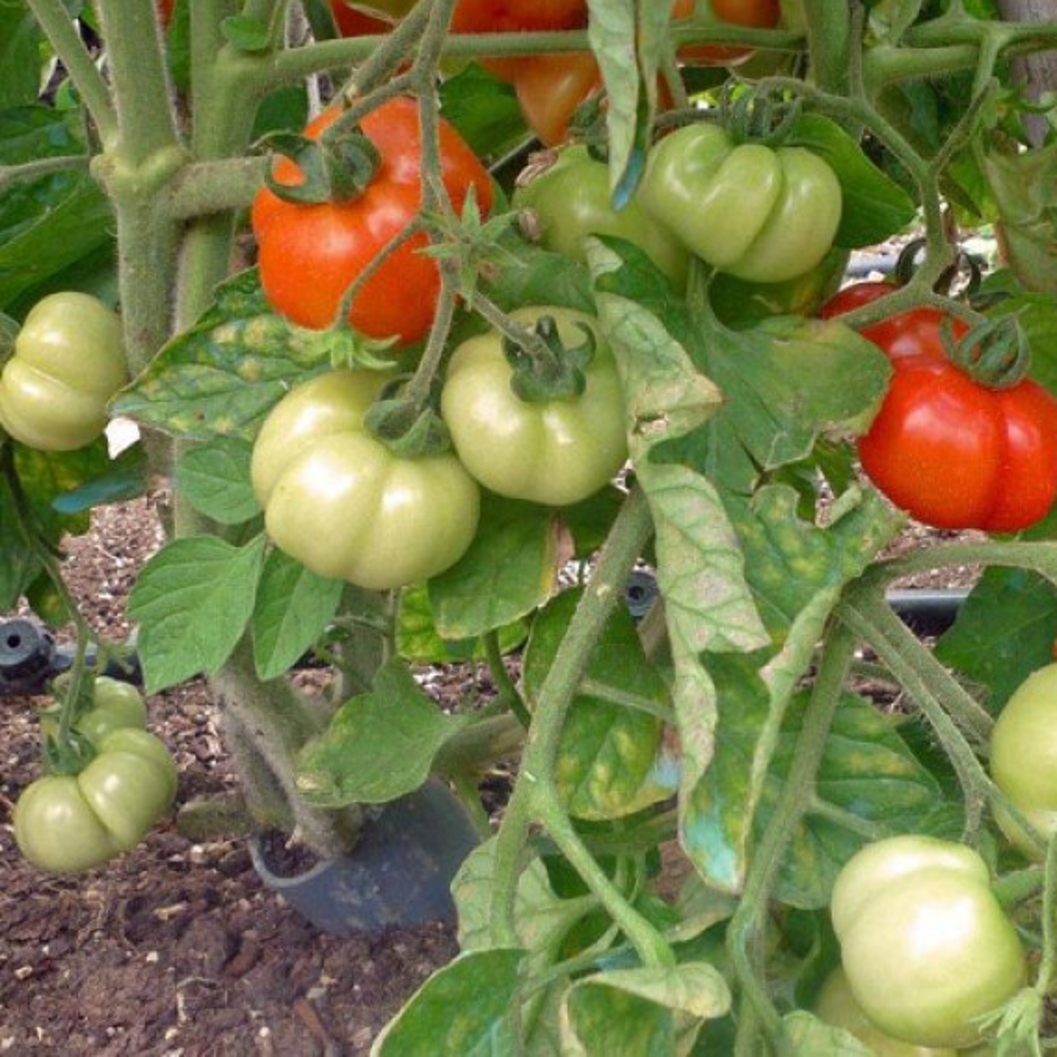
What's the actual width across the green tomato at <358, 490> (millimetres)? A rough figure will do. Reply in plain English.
The green tomato at <358, 490>: about 69 millimeters.

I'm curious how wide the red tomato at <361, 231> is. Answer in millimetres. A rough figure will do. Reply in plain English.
The red tomato at <361, 231>: about 74 millimeters.

